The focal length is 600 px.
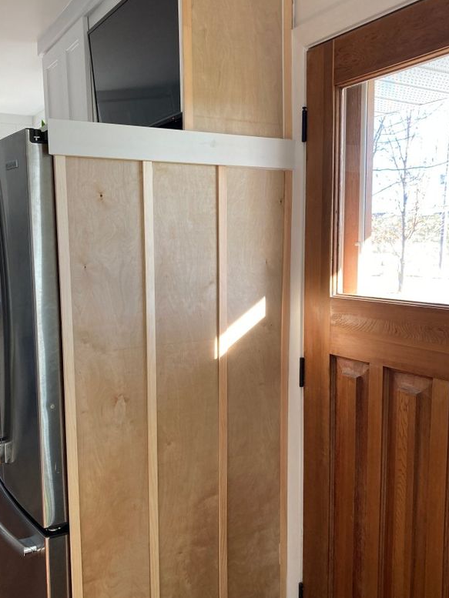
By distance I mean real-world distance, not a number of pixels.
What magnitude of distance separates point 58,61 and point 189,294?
1.49m

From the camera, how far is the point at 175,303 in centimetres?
175

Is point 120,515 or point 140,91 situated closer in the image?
point 120,515

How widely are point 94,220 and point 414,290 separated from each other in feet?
2.83

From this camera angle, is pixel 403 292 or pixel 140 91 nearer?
pixel 403 292

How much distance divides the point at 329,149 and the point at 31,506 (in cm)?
133

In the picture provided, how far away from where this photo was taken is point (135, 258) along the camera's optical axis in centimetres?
166

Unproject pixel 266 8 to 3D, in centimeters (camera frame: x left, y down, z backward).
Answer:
(-12, -86, -184)

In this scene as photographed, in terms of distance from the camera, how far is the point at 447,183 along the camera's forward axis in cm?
150

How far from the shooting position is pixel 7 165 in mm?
1606

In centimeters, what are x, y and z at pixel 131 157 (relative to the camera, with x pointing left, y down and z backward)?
(25, -38, -163)

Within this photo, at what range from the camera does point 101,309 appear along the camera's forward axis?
1623 millimetres

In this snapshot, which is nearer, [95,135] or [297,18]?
[95,135]

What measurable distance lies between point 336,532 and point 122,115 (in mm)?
1581

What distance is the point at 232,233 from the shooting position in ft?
6.01

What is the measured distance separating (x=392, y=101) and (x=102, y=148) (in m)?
0.77

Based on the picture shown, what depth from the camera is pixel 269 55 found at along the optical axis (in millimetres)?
1857

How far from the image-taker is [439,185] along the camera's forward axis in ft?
5.00

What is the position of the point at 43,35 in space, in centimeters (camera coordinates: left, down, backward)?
(81, -118, -272)

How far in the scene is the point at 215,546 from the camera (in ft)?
6.14

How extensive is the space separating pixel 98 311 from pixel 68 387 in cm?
22
